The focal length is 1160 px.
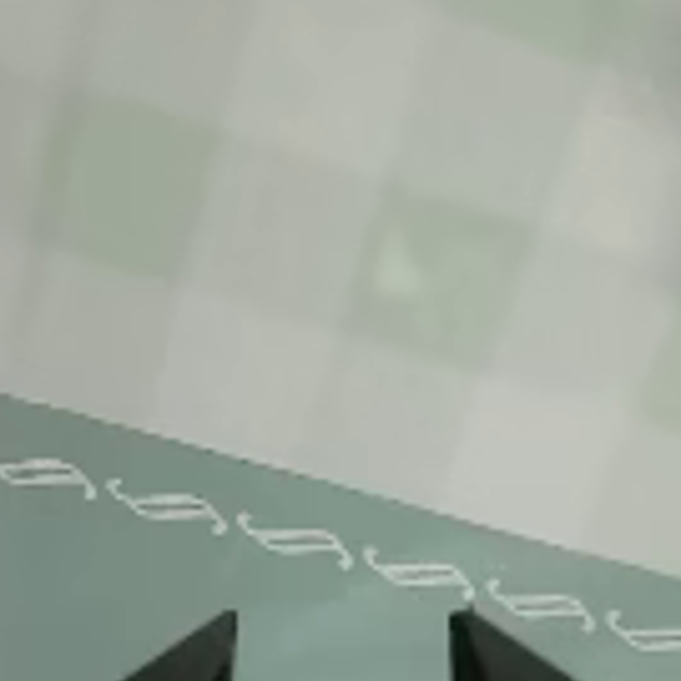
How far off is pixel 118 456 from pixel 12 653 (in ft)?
0.23

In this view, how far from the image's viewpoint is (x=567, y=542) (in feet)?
1.04

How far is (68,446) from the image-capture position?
0.31 metres

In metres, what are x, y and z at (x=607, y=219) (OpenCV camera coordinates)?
(0.067, -0.030, 0.292)

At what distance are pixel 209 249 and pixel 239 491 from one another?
6.6 cm

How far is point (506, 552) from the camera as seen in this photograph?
318mm

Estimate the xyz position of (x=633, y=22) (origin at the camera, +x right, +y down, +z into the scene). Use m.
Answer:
(0.069, -0.075, 0.280)

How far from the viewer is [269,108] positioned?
0.28 m

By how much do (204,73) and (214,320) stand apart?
0.06 m

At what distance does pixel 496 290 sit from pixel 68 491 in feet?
0.41

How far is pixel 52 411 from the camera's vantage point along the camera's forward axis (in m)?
0.30

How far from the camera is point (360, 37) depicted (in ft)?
0.91

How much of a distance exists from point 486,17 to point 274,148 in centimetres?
5.9

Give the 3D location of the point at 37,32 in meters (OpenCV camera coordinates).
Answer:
(-0.071, -0.072, 0.277)

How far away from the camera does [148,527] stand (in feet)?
1.02

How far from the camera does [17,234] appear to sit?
0.951 ft

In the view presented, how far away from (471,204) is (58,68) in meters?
0.10

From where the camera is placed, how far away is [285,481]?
12.19 inches
